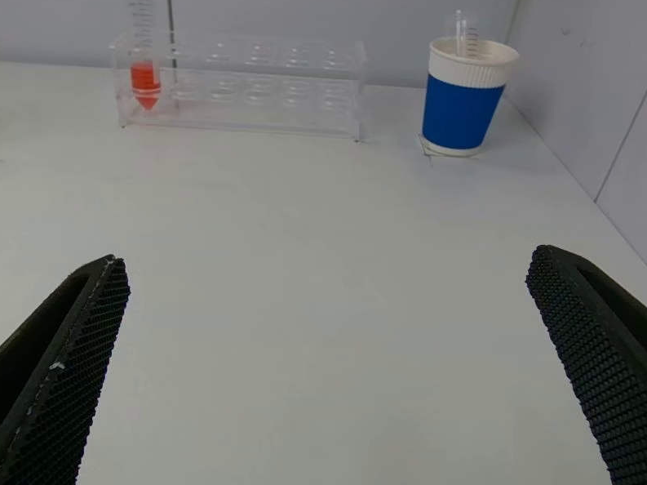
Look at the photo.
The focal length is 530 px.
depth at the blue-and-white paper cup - 18 inches.
